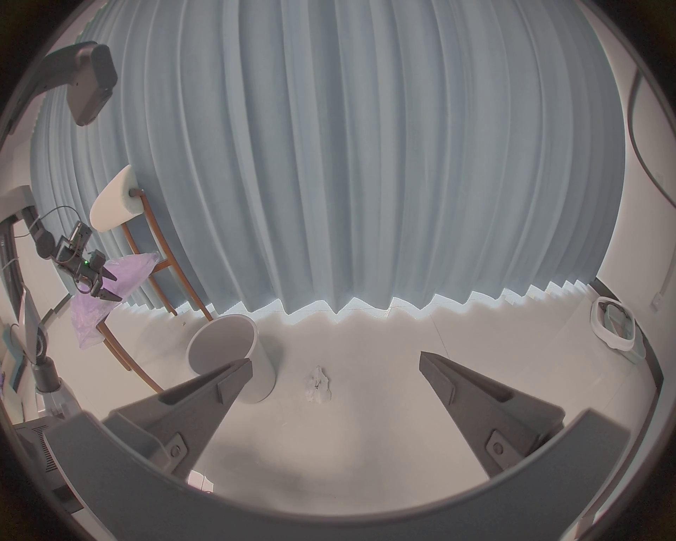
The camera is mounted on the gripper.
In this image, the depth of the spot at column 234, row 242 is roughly 714 mm.
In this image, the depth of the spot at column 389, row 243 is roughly 641 mm.
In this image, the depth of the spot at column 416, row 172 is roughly 488 mm.
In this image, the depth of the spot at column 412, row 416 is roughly 464 mm.
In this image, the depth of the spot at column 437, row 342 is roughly 704 mm.
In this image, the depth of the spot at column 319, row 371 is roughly 605 mm.
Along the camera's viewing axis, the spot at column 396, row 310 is 899 mm out.
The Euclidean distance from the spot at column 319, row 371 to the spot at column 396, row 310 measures 497 mm.
